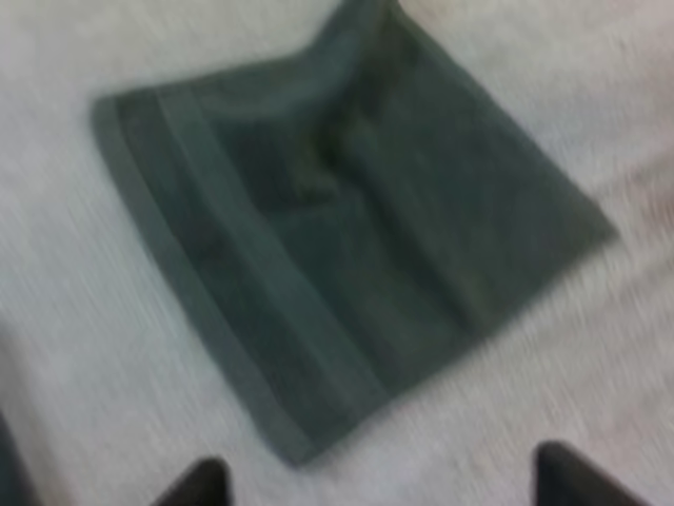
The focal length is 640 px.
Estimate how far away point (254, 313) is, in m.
0.353
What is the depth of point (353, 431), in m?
0.339
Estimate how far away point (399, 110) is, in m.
0.429
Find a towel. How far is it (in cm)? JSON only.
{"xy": [348, 222], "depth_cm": 38.6}
